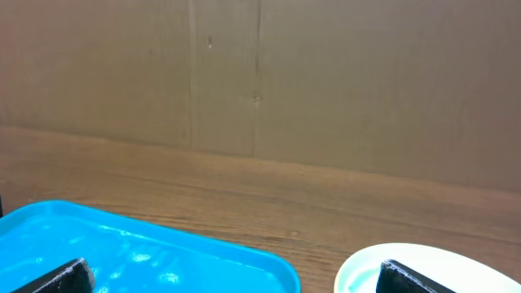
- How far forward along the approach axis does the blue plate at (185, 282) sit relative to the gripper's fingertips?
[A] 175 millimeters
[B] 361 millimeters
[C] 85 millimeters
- A
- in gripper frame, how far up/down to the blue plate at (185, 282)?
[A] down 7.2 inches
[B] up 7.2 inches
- A
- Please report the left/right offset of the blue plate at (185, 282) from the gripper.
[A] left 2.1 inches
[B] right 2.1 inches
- A
